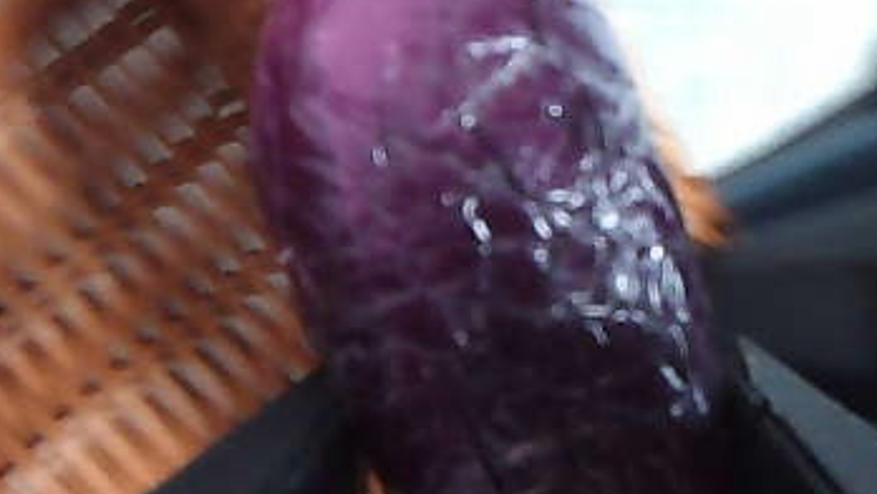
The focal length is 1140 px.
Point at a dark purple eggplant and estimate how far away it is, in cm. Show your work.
Pixel: (492, 298)
Edge pixels: (357, 420), (700, 288)
Size in the image = sqrt((700 - 357)^2 + (420 - 288)^2) = 368 px
True size: about 3.5 cm
Distance = focal length * true size / size in the image = 1140 * 3.5 / 368 = 10.8 cm
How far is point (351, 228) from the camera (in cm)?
9.9
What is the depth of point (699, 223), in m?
0.21
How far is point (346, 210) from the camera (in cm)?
9.9
